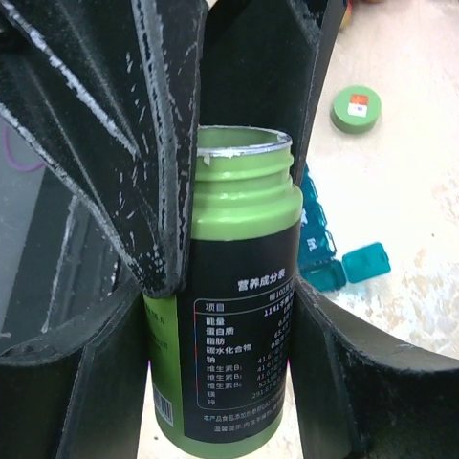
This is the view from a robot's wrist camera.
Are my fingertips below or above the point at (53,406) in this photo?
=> above
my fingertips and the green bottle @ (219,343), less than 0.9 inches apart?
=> no
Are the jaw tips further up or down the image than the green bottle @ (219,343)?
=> up
